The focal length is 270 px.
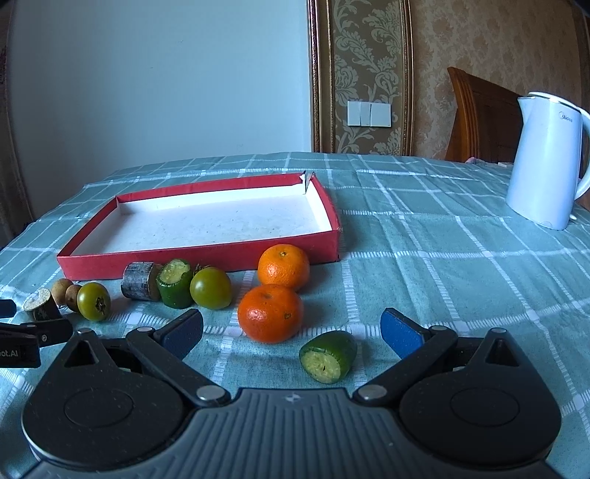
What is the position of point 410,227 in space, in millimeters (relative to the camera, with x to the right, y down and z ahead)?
(150, -23, 330)

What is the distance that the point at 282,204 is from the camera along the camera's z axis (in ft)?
1.28

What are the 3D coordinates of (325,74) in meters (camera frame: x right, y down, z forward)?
(0.105, -0.557, 0.771)

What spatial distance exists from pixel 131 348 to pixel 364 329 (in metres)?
0.16

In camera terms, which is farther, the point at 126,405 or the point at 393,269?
the point at 393,269

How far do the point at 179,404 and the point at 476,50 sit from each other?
60.24 inches

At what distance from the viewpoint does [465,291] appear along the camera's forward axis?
21.9 cm

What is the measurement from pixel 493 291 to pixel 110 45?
3.920 ft

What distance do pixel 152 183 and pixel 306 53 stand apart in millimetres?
681

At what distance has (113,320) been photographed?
19.8 cm

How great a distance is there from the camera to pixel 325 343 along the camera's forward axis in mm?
150

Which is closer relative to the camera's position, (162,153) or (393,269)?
(393,269)

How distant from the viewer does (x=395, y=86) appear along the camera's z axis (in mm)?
836

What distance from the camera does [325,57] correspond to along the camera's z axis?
29.18 inches

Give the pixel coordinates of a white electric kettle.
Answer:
[546, 162]

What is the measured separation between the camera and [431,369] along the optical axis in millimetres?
66

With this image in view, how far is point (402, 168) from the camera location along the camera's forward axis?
572mm

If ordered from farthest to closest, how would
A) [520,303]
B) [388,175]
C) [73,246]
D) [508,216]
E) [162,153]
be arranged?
1. [162,153]
2. [388,175]
3. [508,216]
4. [73,246]
5. [520,303]

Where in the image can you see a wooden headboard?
[479,118]

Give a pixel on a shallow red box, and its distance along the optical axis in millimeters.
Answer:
(199, 258), 242 millimeters
